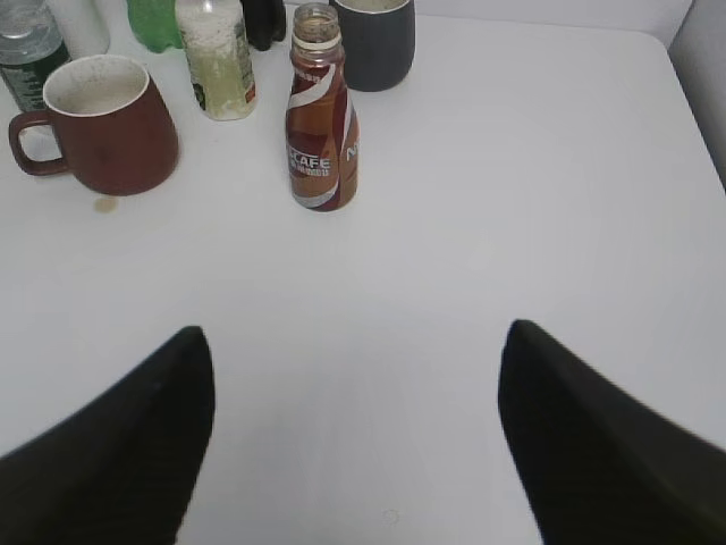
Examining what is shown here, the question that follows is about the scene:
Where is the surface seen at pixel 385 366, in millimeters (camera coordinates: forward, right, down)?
(367, 13, 75)

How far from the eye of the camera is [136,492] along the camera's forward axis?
8.1cm

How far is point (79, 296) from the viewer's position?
395 millimetres

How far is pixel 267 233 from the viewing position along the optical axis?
1.423ft

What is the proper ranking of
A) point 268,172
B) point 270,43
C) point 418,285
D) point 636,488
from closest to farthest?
1. point 636,488
2. point 418,285
3. point 268,172
4. point 270,43

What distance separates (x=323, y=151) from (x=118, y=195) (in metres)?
0.178

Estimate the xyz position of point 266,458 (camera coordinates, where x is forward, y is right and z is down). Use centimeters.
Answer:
(33.0, -5.9, 12.2)

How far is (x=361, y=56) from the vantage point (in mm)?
515

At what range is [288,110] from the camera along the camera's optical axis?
1.291 feet

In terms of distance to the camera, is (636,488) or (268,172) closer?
(636,488)

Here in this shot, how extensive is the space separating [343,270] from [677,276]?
0.816 ft

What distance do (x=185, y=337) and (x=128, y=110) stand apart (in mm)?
346

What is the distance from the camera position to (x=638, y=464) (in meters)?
0.070

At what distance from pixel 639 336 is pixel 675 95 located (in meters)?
0.293

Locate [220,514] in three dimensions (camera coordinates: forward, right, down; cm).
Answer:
(31.2, -8.0, 14.6)

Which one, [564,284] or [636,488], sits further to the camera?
[564,284]

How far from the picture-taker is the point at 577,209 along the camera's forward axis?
0.455 meters

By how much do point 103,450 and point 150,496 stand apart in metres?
0.016

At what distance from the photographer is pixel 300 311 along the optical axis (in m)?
0.391

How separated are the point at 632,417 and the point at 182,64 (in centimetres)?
57.6

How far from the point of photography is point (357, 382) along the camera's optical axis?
36.0 centimetres

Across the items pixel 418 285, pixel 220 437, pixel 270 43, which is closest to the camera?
pixel 220 437

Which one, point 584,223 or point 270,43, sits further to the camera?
point 270,43
